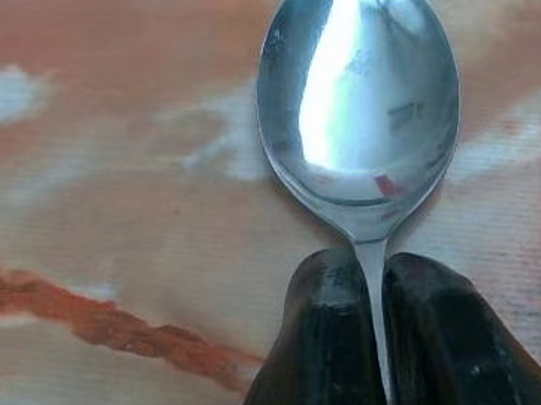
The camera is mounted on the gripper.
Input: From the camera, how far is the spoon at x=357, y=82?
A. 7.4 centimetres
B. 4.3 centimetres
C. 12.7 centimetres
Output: C
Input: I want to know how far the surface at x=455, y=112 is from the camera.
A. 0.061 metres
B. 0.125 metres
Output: B
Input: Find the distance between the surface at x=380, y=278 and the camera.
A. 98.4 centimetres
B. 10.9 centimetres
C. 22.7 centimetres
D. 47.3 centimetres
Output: B
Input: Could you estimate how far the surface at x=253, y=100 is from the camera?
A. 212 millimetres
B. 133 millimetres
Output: B
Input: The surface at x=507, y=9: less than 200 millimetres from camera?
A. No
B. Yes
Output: B
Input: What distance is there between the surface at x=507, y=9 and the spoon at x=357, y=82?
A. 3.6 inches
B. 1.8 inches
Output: B
